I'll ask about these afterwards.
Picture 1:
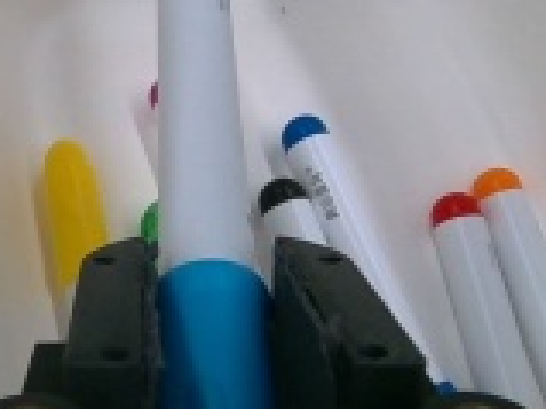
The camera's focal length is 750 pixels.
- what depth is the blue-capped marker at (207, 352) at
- 9.3 cm
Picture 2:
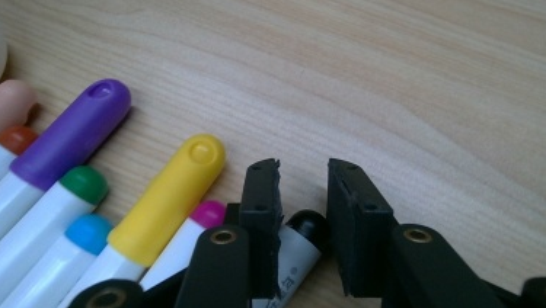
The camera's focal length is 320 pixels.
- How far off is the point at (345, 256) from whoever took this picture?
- 7.4 cm
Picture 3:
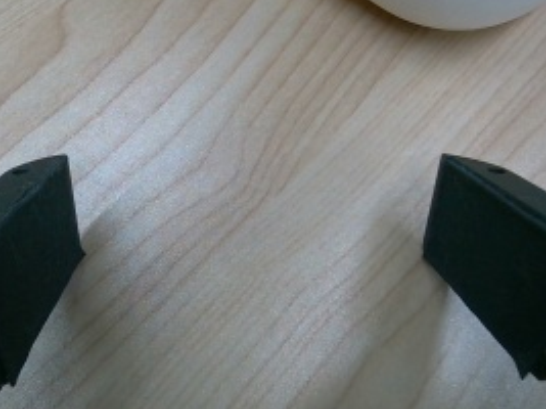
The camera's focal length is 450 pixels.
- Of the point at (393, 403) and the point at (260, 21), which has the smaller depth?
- the point at (393, 403)
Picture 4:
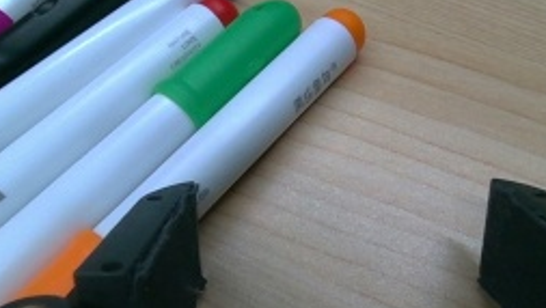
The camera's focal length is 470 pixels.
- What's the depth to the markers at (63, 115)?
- 11.7 cm
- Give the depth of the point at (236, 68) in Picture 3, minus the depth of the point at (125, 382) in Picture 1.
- 4.9 cm
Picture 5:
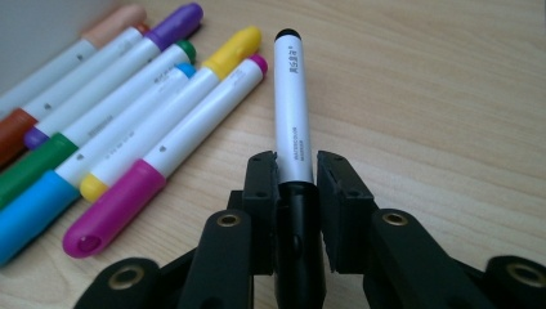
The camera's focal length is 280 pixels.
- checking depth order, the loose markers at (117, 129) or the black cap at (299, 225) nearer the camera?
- the black cap
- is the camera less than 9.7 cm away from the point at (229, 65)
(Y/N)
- N
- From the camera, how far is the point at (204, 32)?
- 19.9 cm
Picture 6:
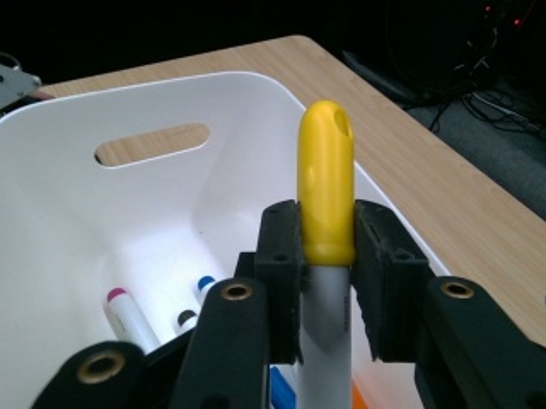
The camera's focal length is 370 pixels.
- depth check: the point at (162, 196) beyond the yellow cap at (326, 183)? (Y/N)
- Y
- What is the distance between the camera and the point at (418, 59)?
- 155.4 cm
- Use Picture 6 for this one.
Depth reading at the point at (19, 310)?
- 16.8 cm
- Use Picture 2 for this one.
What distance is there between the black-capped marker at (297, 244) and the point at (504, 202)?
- 7.9 cm
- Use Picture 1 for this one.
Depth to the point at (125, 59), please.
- 25.2 cm
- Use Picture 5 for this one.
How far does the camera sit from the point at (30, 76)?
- 16.1 cm
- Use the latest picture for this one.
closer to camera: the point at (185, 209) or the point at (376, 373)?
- the point at (376, 373)
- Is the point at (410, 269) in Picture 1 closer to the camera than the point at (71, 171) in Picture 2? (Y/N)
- N
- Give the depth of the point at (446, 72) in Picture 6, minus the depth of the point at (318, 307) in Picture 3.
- 145.0 cm
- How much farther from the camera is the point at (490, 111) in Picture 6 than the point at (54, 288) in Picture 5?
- 162.0 cm
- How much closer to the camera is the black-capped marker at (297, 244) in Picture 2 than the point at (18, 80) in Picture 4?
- 4.0 cm
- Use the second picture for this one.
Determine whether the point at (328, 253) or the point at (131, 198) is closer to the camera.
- the point at (328, 253)
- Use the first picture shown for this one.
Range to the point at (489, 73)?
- 26.4 cm
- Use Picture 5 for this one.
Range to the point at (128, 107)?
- 14.9 cm
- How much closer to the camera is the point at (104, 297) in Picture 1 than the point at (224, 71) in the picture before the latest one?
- 7.2 cm
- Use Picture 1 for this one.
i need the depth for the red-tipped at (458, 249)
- 23.2 cm
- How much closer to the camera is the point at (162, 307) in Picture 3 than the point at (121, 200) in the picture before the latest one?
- 2.5 cm
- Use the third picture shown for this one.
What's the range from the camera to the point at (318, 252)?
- 10.5 cm
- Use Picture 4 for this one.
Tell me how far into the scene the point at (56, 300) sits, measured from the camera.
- 6.4 cm
